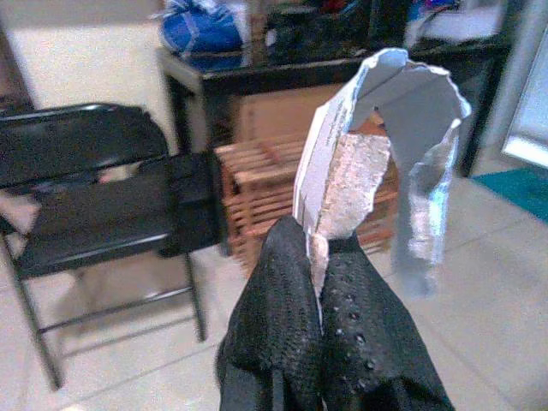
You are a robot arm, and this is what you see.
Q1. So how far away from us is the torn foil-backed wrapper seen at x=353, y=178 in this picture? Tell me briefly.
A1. Measured from the camera, the torn foil-backed wrapper seen at x=353, y=178 is 2.8 inches away.

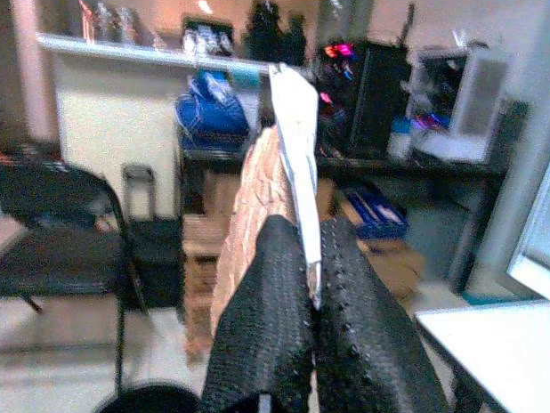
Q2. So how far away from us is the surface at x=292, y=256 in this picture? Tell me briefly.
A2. Measured from the camera, the surface at x=292, y=256 is 2.8 inches away.

